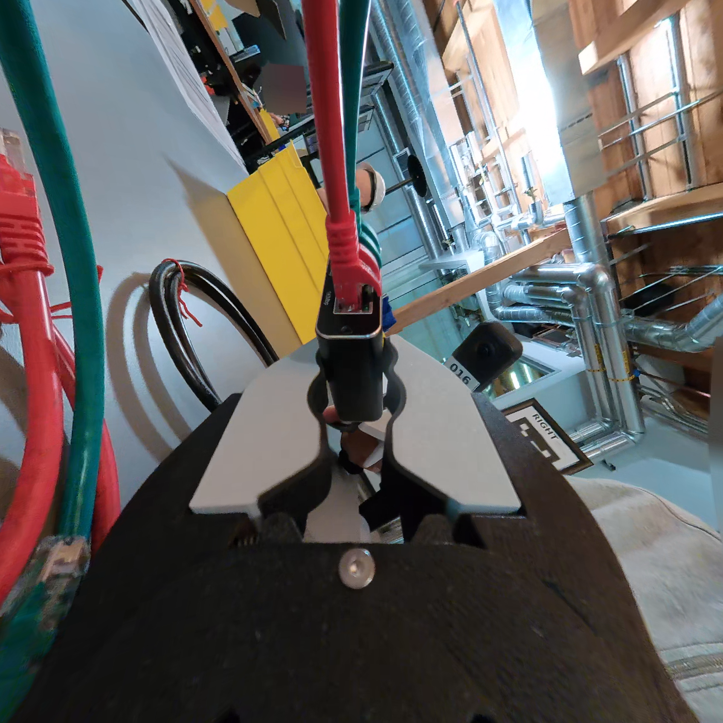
line length the spot at <284, 461> to the spot at <533, 184> (centimeters)	339.5
measured depth of the spot at <284, 461> (centimeters)	7.2
true distance the spot at <99, 201> to the spot at <363, 275> (centimeters)	14.9
the spot at <584, 436> to the spot at <645, 710> dist (centimeters)	364.9
estimated depth of the spot at <584, 436> (centimeters)	292.9
the spot at <363, 275> vs the spot at <533, 184> nearer	spot at <363, 275>
the spot at <645, 710> camera distance (centimeters)	3.8
